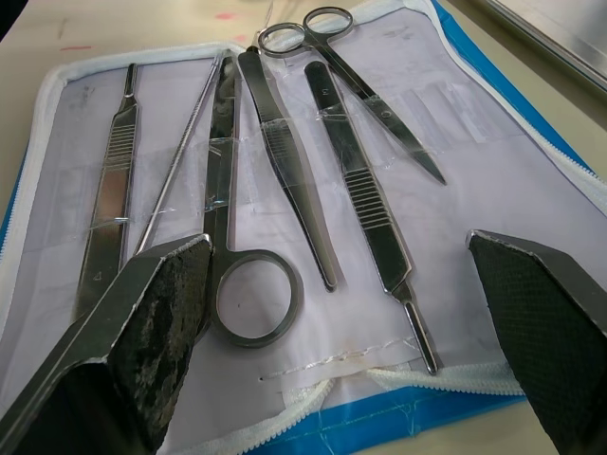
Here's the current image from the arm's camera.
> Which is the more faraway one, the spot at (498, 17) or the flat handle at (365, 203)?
the spot at (498, 17)
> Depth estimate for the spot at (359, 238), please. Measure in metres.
0.106 metres
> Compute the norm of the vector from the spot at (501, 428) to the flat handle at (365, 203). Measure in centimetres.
6.5 centimetres
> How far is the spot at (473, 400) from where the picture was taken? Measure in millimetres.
82 millimetres
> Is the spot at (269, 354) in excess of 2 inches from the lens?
yes
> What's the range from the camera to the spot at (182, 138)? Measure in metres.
0.134 metres
